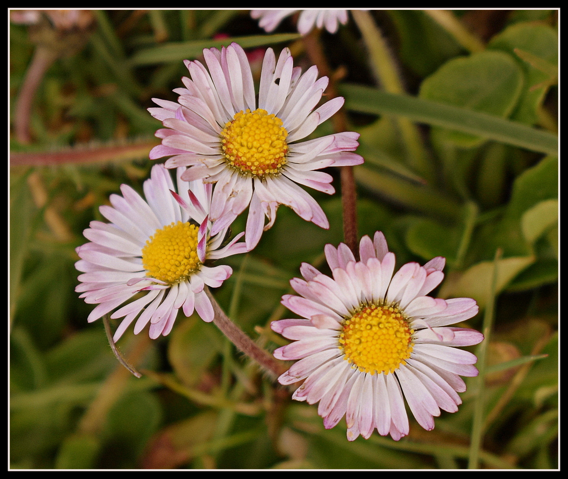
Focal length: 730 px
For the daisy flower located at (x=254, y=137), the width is 21 millimeters.
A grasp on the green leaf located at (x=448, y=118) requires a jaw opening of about 3 millimeters.
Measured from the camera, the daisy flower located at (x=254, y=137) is 79 millimeters away.
